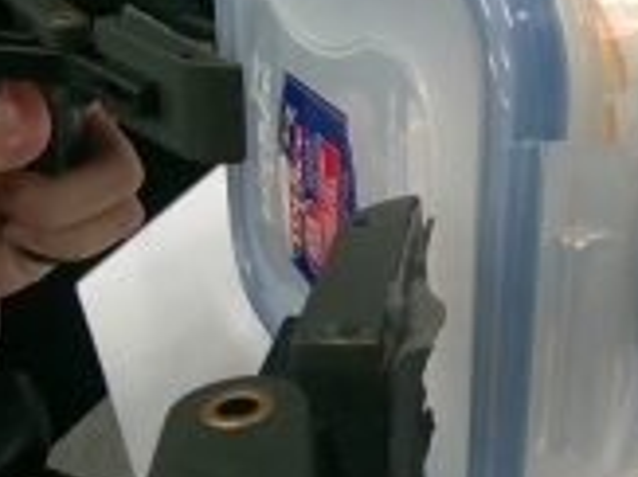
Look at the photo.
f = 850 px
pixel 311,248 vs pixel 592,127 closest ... pixel 592,127
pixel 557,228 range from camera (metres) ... 0.087
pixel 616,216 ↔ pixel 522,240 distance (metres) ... 0.011
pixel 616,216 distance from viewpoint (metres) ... 0.089
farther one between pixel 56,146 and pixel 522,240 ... pixel 56,146
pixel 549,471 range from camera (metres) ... 0.098
